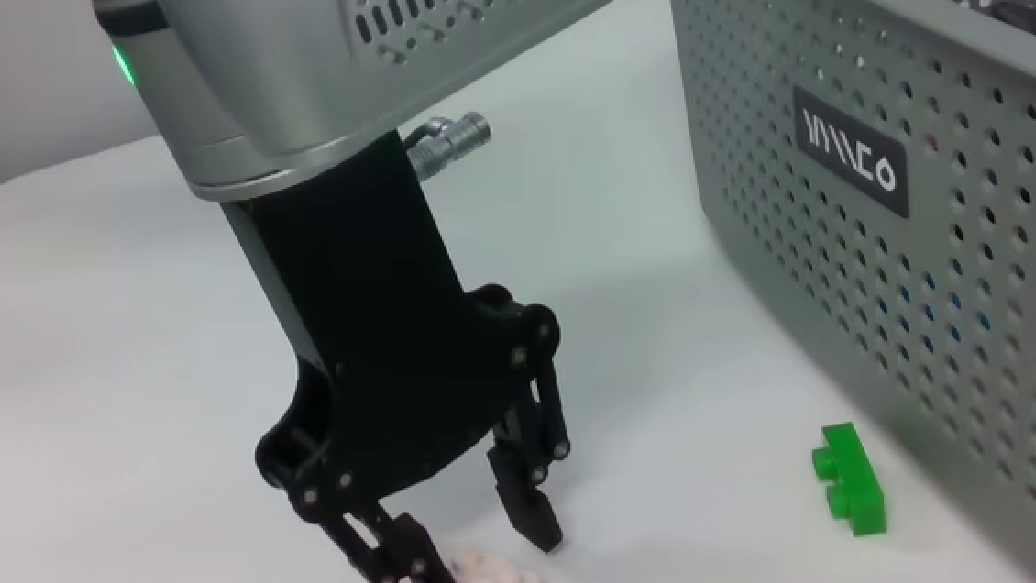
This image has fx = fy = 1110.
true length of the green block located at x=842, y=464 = 0.03 m
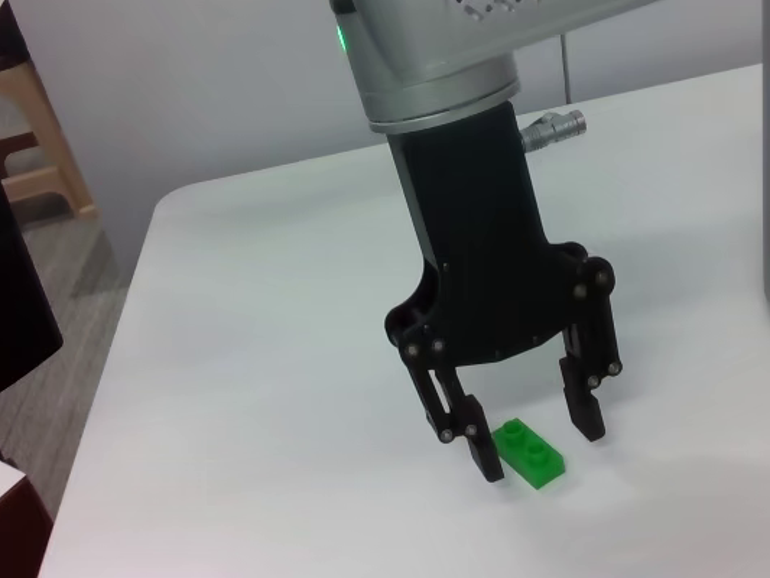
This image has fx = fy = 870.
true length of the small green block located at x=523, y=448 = 0.03 m
